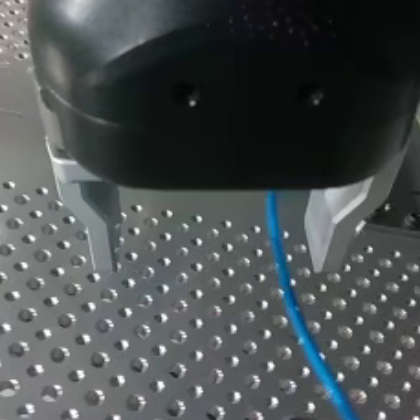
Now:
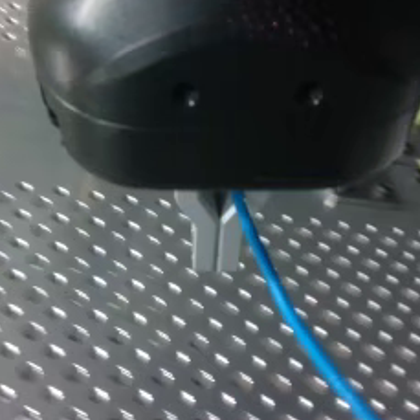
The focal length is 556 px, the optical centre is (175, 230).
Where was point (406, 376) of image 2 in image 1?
[411, 391]
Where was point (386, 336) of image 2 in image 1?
[396, 353]
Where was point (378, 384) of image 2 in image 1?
[382, 395]
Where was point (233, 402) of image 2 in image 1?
[240, 399]
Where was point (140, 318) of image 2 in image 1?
[164, 317]
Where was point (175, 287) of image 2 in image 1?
[199, 292]
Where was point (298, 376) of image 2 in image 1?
[303, 381]
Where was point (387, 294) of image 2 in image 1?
[403, 315]
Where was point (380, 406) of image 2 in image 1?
[381, 415]
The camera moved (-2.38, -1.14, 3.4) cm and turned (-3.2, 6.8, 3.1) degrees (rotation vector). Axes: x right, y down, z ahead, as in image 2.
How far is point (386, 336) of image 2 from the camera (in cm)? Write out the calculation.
Match in image 1: (396, 353)
Lens distortion: small
With the camera's turn undone = (396, 353) rotated by (3.2, -6.8, -3.1) degrees = (326, 307)
Parallax in x = 326 − 386 = -60 px
Pixels from centre = 326 − 175 = 151 px
Depth = (focal length × move right − pixels from centre × move ahead) / parallax = (556 × (-2.38) − 151 × 3.4) / (-60) = (-1323.28 − 513.4) / (-60) = -1836.68 / (-60) = 30.6 cm
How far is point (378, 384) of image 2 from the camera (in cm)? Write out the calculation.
Match in image 1: (382, 395)
Lens distortion: small
With the camera's turn undone = (382, 395) rotated by (3.2, -6.8, -3.1) degrees = (315, 347)
Parallax in x = 315 − 378 = -63 px
Pixels from centre = 315 − 175 = 140 px
Depth = (focal length × move right − pixels from centre × move ahead) / parallax = (556 × (-2.38) − 140 × 3.4) / (-63) = (-1323.28 − 476) / (-63) = -1799.28 / (-63) = 28.6 cm
